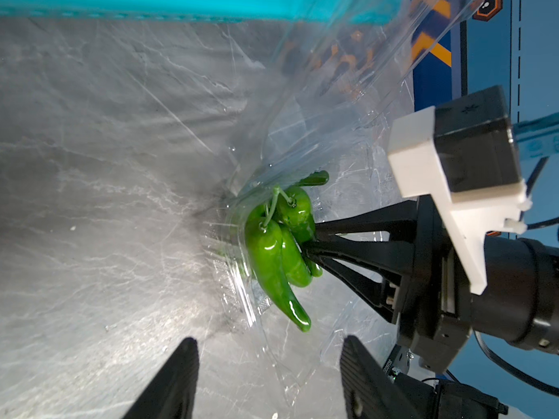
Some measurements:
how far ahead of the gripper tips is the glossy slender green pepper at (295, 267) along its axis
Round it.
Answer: The glossy slender green pepper at (295, 267) is 0.10 m ahead.
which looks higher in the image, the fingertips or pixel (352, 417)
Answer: In the image, the fingertips appear higher than pixel (352, 417).
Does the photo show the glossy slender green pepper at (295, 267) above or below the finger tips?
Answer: In the photo, the glossy slender green pepper at (295, 267) is above the finger tips.
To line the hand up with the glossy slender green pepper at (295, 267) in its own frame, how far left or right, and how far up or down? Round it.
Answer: The sideways and vertical offset from the gripper's axis to the glossy slender green pepper at (295, 267) is 0.02 m to the right and 0.05 m down.
